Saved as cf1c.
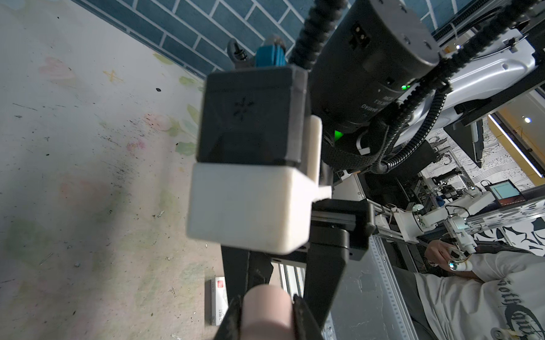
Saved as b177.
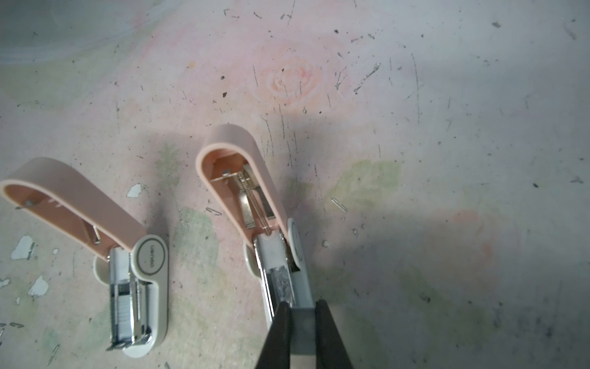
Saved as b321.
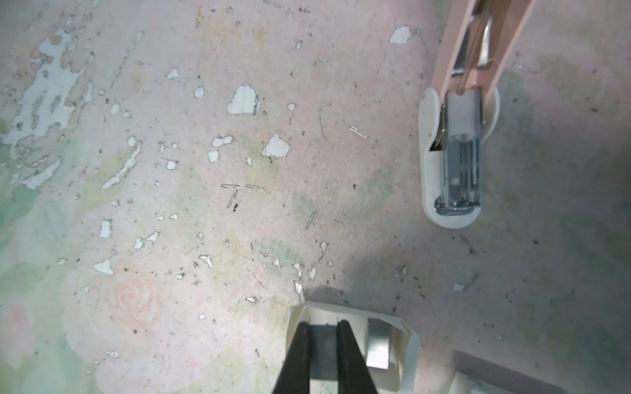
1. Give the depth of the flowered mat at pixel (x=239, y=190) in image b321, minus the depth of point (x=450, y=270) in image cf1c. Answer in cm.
-90.1
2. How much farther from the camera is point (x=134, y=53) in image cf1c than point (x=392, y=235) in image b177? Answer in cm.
26.5
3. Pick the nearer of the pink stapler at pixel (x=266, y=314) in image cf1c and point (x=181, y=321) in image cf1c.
pink stapler at pixel (x=266, y=314) in image cf1c
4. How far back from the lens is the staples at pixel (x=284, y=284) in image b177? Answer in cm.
10.8
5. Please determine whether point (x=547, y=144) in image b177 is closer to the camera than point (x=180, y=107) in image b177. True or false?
True.
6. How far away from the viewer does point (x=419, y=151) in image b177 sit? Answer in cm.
13.1
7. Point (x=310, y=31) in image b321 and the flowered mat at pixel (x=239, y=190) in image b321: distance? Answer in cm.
10.1
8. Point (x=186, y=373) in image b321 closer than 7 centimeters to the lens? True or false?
False.
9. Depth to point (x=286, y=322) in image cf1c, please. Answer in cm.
7.0
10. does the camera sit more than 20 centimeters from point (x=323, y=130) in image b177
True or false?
False.
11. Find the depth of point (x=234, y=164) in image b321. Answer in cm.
14.0
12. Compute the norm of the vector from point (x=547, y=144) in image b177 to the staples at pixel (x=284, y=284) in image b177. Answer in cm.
16.7
